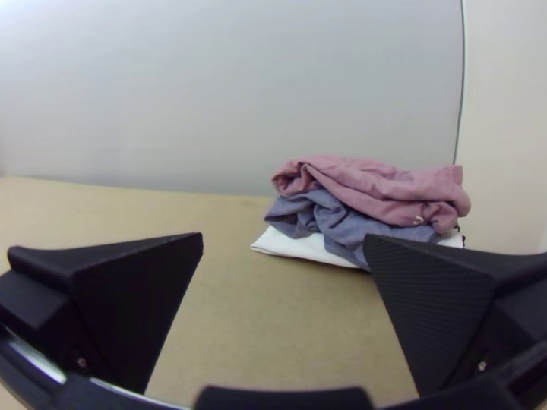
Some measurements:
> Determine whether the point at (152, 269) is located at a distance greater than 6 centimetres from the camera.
Yes
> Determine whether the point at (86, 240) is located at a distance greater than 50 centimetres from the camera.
No
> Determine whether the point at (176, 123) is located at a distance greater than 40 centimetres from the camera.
Yes
